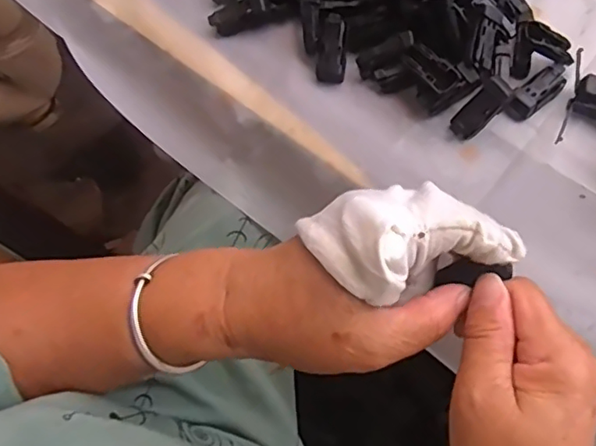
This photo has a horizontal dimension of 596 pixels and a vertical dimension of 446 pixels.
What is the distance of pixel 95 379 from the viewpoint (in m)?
0.31

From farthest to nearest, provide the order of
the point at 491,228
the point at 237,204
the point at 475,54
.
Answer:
the point at 237,204, the point at 475,54, the point at 491,228

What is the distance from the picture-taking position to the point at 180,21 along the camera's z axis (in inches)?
18.33

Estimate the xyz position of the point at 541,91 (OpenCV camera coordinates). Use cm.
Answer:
(17.5, -9.4, 38.4)

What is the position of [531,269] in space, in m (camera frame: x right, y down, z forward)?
(0.147, 0.029, 0.347)

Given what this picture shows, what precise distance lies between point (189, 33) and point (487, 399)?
355mm

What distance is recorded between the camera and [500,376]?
0.24 meters

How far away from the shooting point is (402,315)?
25.3 centimetres

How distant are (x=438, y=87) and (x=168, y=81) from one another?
0.724 ft

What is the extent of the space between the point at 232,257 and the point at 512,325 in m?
0.14

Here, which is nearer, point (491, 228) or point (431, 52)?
point (491, 228)

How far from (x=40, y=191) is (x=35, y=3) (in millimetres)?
421

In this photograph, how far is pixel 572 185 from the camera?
36.5cm

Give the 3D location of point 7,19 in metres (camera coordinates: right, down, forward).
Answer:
(-0.310, -0.224, 0.664)

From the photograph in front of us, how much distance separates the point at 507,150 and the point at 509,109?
1.34 inches

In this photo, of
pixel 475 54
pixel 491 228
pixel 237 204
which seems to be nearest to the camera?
pixel 491 228

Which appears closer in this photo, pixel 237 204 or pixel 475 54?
pixel 475 54

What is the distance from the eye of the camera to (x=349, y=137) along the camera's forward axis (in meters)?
0.41

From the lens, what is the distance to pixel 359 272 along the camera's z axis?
0.23 metres

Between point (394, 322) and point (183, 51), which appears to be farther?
point (183, 51)

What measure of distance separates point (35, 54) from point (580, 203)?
1.997 ft

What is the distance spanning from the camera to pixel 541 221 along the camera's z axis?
0.36m

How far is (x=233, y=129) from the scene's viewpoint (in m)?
0.44
